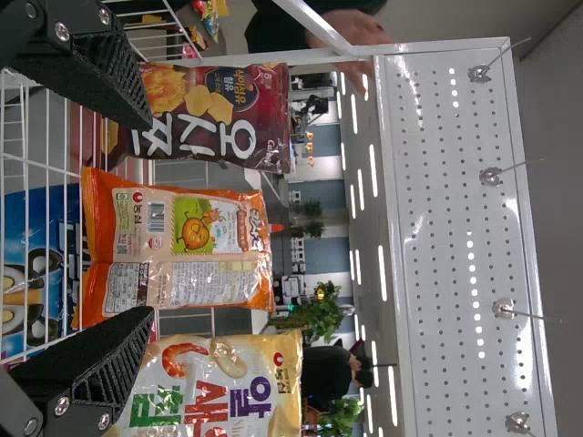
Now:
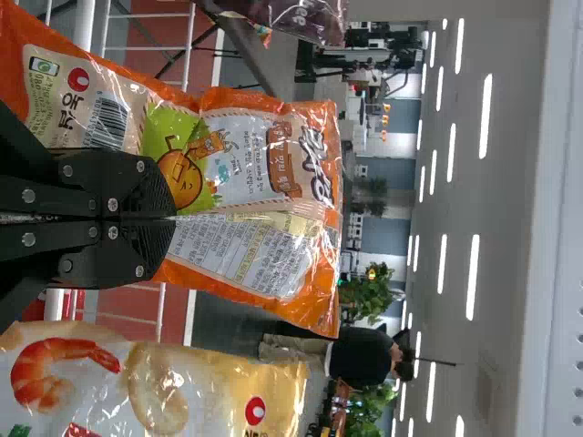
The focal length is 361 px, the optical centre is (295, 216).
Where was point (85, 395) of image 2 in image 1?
[197, 367]
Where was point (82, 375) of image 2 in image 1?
[192, 359]
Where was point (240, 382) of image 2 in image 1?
[268, 347]
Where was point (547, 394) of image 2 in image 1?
[408, 325]
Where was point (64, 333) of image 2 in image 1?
[174, 342]
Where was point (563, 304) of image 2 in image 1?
[408, 282]
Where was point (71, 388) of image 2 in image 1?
[189, 366]
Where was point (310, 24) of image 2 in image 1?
[273, 164]
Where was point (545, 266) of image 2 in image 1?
[397, 267]
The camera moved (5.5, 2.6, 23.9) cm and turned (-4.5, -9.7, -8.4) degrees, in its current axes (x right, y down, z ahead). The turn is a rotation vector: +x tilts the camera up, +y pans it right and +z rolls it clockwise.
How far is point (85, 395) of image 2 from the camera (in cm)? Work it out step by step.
Match in image 1: (197, 367)
Lens distortion: small
Corrected for the turn = (197, 367) rotated by (4.5, 9.7, 8.4) degrees = (244, 320)
Disparity in x = 244 - 85 = 159 px
Pixels from centre = 244 - 295 = -51 px
Depth = (focal length * move right - pixels from centre * move ahead) / disparity = (361 * 5.5 - (-51) * 23.9) / 159 = (1985.5 - (-1218.9)) / 159 = 3204.4 / 159 = 20.2 cm
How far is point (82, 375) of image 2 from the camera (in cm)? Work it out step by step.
Match in image 1: (192, 359)
Lens distortion: small
Corrected for the turn = (192, 359) rotated by (4.5, 9.7, 8.4) degrees = (241, 312)
Disparity in x = 241 - 82 = 159 px
Pixels from centre = 241 - 295 = -54 px
Depth = (focal length * move right - pixels from centre * move ahead) / disparity = (361 * 5.5 - (-54) * 23.9) / 159 = (1985.5 - (-1290.6)) / 159 = 3276.1 / 159 = 20.6 cm
